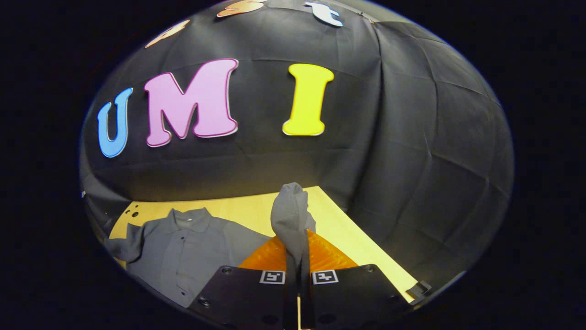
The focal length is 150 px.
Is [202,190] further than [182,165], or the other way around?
[202,190]

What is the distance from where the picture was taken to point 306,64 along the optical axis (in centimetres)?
34.9

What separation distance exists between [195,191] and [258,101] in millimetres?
448

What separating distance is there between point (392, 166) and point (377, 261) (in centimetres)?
46.1

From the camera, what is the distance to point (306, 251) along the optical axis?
0.095m

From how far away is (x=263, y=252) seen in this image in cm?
9.3

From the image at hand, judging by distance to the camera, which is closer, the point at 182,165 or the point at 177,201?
the point at 182,165

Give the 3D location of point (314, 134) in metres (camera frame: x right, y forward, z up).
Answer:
(0.072, 0.501, 0.135)

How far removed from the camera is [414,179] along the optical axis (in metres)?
0.463

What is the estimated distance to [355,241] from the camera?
14.11 inches

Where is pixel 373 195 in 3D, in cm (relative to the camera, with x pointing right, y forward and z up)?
(40.6, 65.6, -15.6)

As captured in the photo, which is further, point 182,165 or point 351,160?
point 351,160

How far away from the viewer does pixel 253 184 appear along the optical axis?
1.802ft

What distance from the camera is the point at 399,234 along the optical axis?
526 mm

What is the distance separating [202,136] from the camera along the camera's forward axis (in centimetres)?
37.3

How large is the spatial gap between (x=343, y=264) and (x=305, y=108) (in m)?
0.465

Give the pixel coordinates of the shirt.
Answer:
[192, 252]

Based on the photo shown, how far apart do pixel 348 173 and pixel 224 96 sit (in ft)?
2.032
